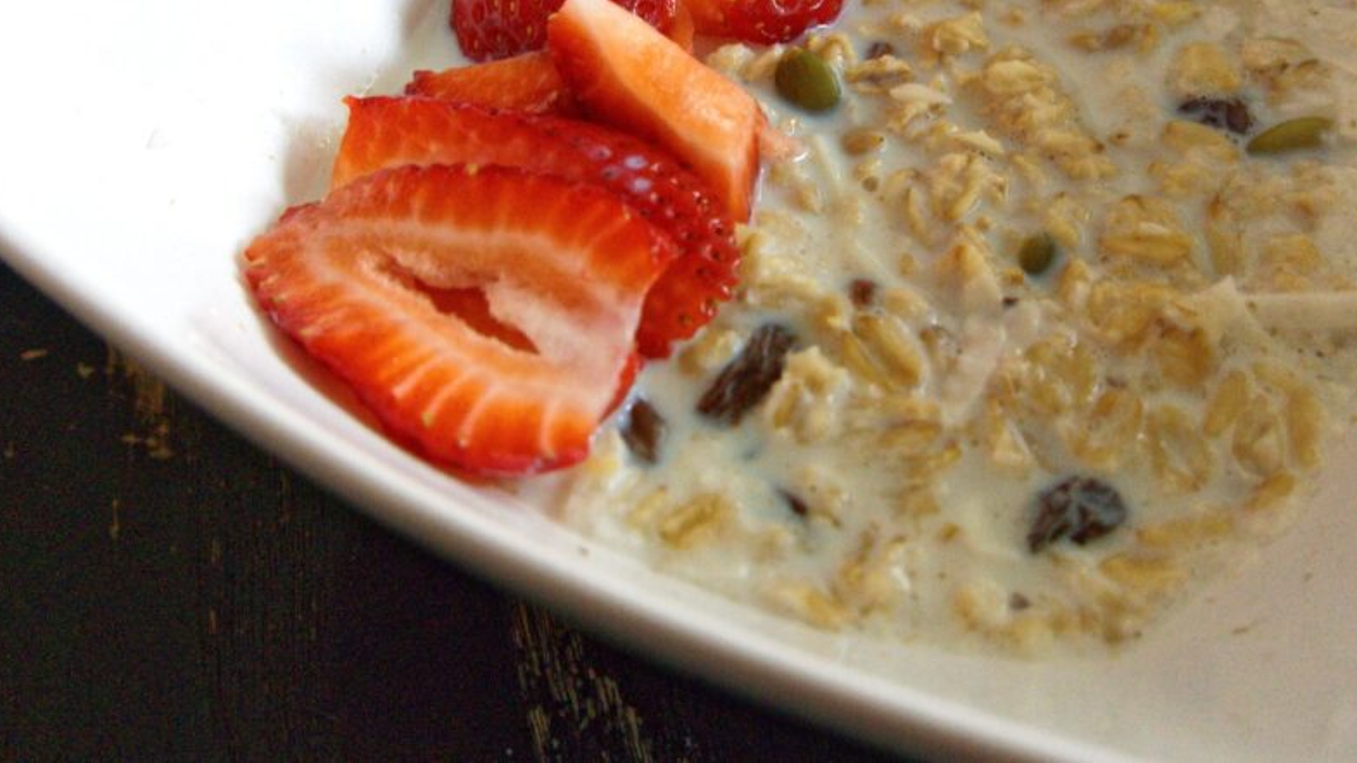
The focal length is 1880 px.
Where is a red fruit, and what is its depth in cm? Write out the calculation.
Position in the image: (468, 308)
Opposite edges: (246, 258), (631, 339)
Apparent size = sqrt((631 - 246)**2 + (339 - 258)**2) = 393 px
Physical size ~ 3.4 cm
Distance = focal length * physical size / apparent size = 1880 * 3.4 / 393 = 16.3 cm
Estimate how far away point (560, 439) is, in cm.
15.7
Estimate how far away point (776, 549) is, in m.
0.158
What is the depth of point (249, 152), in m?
0.178
